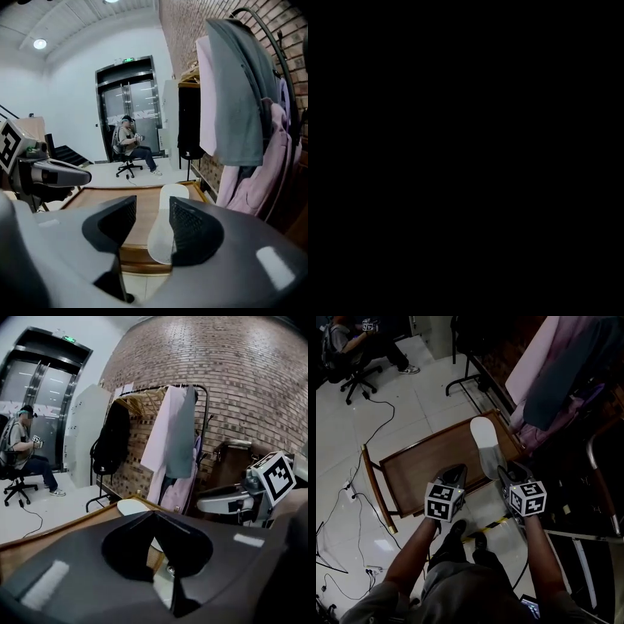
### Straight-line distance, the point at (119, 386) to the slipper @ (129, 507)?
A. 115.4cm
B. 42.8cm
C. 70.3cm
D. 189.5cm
D.

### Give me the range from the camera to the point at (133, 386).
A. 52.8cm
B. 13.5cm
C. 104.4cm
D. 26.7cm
C.

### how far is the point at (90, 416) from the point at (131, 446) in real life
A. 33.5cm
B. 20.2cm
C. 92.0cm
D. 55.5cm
C.

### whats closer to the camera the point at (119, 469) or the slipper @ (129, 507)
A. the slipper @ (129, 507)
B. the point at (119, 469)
A.

